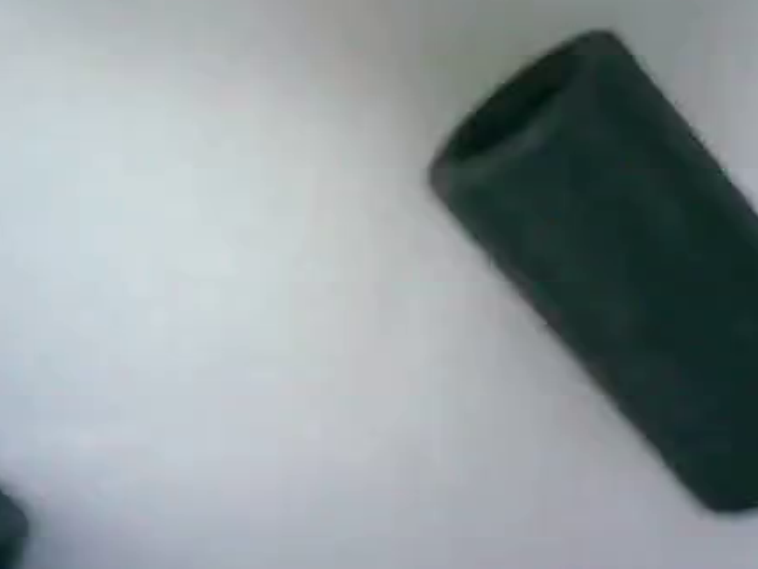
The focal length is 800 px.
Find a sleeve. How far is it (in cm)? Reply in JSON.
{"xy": [654, 270], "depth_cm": 6.3}
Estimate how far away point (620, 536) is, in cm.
8.0
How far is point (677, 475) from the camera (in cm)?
6.9
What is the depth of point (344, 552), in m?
0.077
